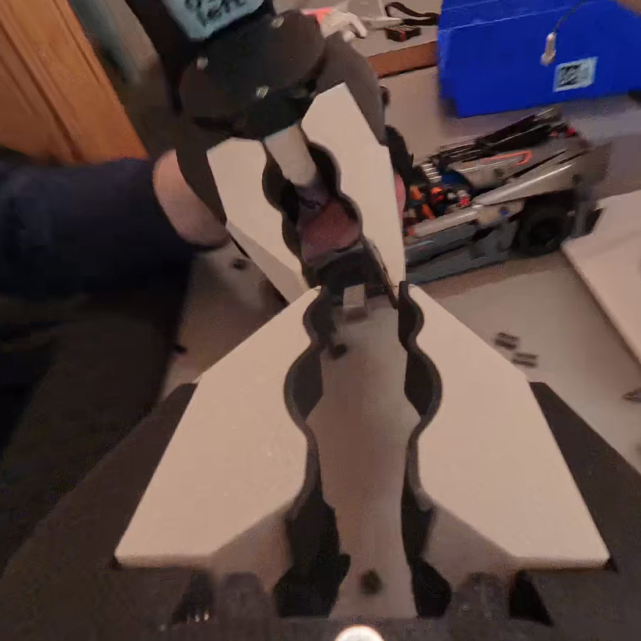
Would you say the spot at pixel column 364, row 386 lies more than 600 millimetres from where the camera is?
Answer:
no
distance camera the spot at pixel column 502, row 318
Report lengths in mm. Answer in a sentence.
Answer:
The spot at pixel column 502, row 318 appears at a camera distance of 330 millimetres.
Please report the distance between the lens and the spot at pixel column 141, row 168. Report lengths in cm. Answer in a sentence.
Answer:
The camera sees the spot at pixel column 141, row 168 at a depth of 40.1 centimetres.
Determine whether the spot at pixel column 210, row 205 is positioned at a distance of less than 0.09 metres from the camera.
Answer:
no
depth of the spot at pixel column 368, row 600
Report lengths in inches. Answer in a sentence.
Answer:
The estimated depth of the spot at pixel column 368, row 600 from the camera is 8.7 inches.
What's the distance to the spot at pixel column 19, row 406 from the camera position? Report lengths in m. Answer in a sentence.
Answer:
Looking through the camera, the spot at pixel column 19, row 406 is about 0.464 metres away.
